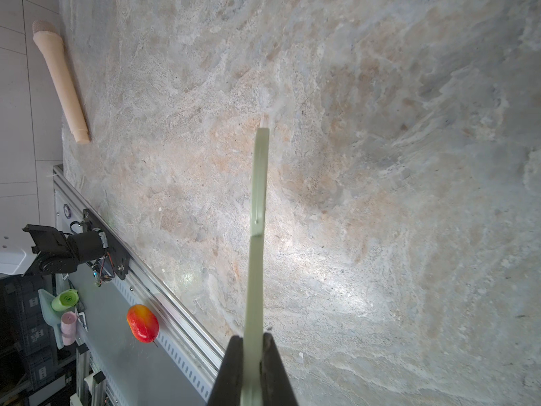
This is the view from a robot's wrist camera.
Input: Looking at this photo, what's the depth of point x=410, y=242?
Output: 0.213 metres
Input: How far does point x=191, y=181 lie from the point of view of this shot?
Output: 0.337 metres
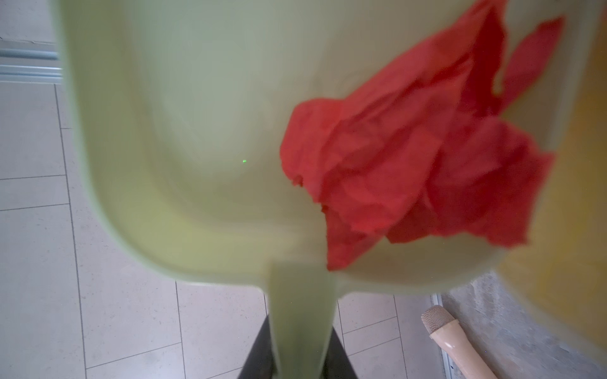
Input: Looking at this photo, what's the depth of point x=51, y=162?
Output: 0.299 metres
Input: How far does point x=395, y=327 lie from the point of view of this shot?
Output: 0.403 metres
